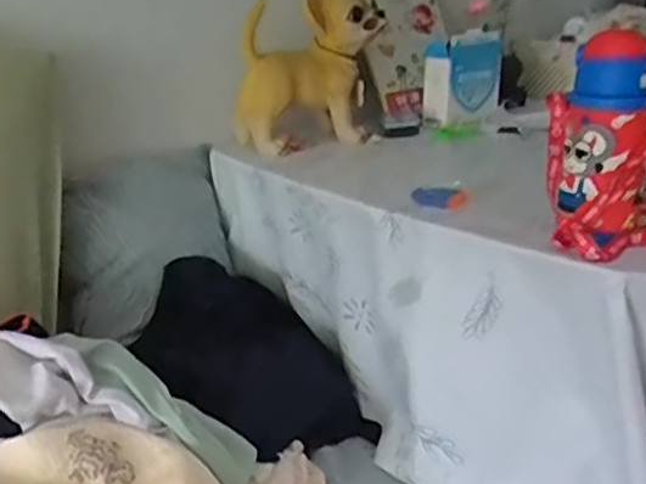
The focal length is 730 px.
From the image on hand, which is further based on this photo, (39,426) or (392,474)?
(392,474)

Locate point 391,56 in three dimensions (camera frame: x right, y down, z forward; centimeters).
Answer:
(11.8, -32.3, 130.0)

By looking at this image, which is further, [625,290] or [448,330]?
[448,330]

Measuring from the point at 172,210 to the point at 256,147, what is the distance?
159 mm

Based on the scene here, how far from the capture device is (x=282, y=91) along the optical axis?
1092 mm

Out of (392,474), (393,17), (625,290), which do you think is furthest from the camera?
(393,17)

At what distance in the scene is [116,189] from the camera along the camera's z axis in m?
1.056

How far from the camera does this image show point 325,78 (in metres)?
1.178

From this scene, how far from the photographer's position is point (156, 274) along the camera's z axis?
1.024m

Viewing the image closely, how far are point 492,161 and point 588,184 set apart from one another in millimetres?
374

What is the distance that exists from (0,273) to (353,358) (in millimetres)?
474

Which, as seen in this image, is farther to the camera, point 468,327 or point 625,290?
point 468,327

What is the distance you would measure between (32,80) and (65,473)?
0.486 m

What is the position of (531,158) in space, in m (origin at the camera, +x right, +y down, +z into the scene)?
(0.295, -0.118, 1.066)

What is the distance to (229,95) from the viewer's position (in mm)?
1140

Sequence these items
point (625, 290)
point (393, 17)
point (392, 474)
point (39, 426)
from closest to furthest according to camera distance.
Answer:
point (625, 290) → point (39, 426) → point (392, 474) → point (393, 17)

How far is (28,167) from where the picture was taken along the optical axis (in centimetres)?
90.3

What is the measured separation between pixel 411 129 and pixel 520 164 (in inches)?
9.59

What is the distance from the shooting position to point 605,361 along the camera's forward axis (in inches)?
26.96

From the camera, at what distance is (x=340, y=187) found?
3.374ft

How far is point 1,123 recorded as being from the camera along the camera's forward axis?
2.854 ft

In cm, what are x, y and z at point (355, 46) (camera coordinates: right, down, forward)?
(5.0, -30.0, 114.5)

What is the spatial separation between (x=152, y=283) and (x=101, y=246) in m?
0.095
